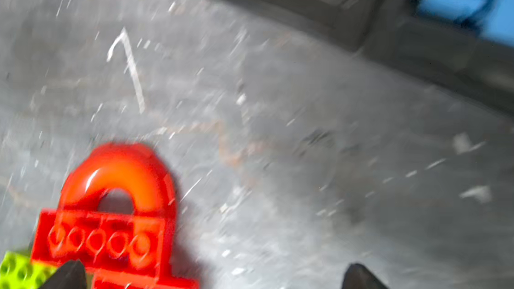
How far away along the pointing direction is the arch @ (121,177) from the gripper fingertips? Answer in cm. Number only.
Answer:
10.7
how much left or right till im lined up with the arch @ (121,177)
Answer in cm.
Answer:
6.2 to the left
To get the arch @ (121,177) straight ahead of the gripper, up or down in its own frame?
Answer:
down
